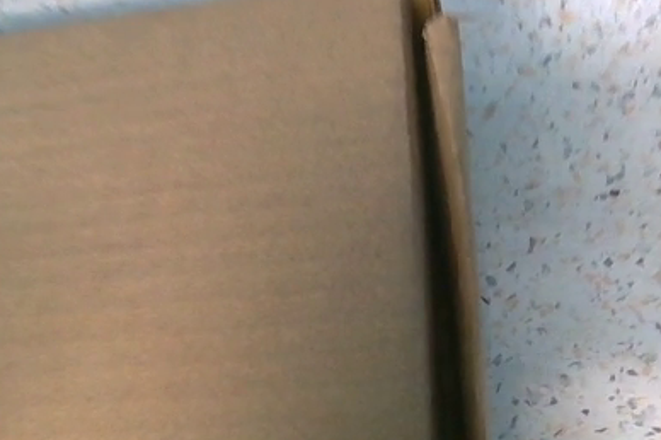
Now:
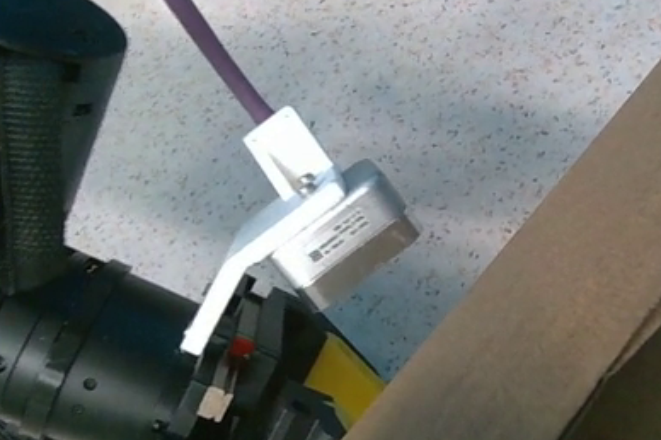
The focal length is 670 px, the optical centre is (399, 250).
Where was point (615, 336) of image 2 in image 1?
moved
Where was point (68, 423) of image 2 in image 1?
moved
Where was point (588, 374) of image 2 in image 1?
moved
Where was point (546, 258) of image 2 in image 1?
moved
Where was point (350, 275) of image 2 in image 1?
moved
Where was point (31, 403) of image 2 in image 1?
moved
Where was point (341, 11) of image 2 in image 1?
out of view
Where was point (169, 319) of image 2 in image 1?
moved
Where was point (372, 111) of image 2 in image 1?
out of view
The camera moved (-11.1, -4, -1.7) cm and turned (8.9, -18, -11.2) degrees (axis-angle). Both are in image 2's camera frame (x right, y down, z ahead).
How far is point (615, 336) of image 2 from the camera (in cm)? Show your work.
Same point in image 1: it moved, so can't triangulate
Estimated depth ≈ 7.4 cm
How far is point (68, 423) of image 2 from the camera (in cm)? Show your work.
Same point in image 1: it moved, so can't triangulate
Estimated depth ≈ 19.3 cm
